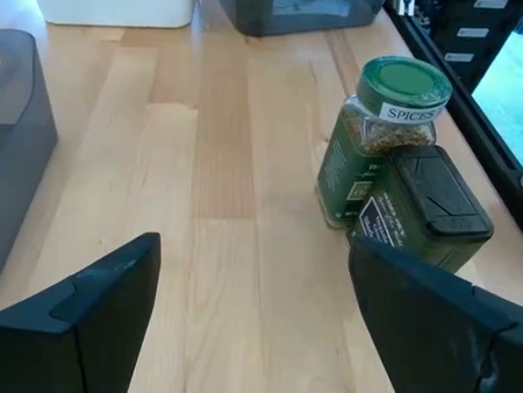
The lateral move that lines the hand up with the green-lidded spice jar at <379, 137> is 3.1 in right.
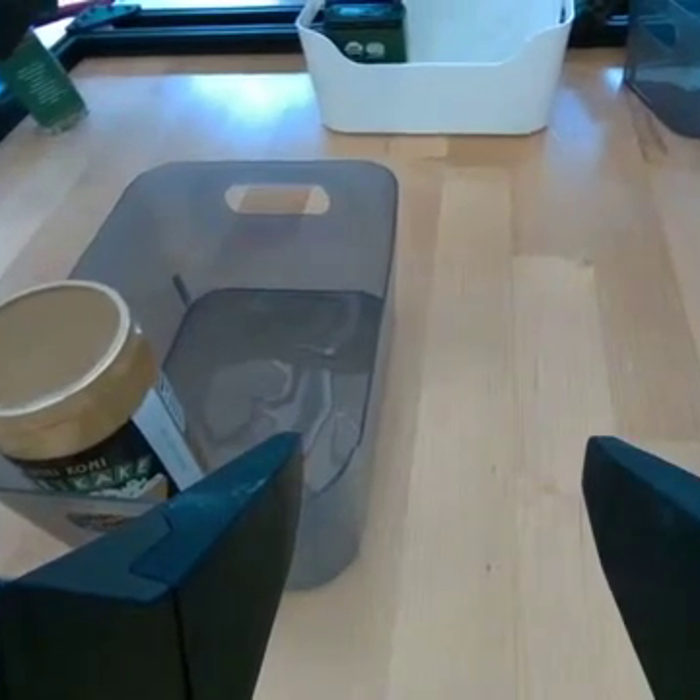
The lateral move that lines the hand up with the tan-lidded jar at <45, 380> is 4.8 in left.
